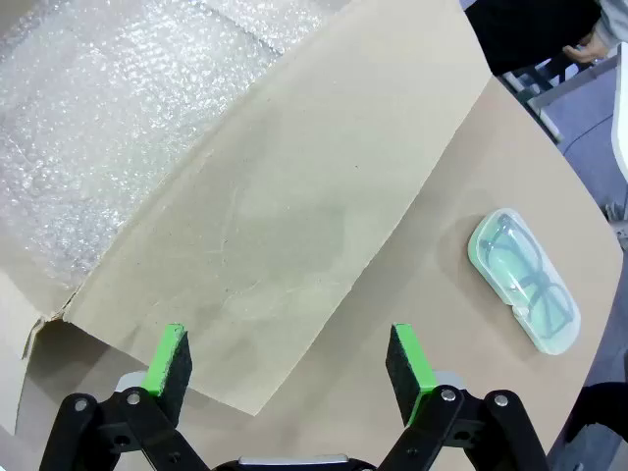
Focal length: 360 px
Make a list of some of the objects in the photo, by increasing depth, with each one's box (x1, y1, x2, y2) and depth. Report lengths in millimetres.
cardboard box: [0, 0, 495, 430]; 172 mm
clear bubble wrap: [0, 0, 332, 288]; 218 mm
eyeglasses: [479, 214, 575, 340]; 273 mm
green glasses case: [468, 208, 581, 355]; 274 mm

